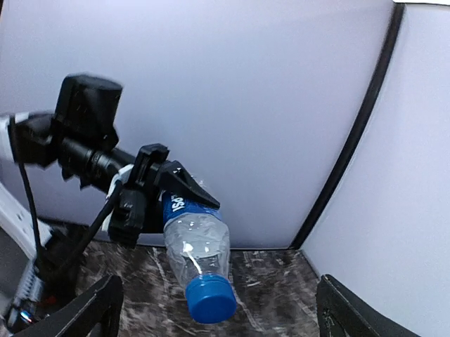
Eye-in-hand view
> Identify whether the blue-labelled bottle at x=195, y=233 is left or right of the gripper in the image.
It's left for the blue-labelled bottle.
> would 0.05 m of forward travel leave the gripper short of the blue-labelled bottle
Yes
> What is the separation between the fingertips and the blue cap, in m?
Around 0.042 m, I'd say.
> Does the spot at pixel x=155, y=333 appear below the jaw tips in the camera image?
Yes.
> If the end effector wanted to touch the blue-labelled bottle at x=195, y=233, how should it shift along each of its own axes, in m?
The gripper should go 0.018 m to the left, 0.035 m down and 0.079 m forward.
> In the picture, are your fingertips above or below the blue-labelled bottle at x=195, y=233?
In the picture, the fingertips are below the blue-labelled bottle at x=195, y=233.
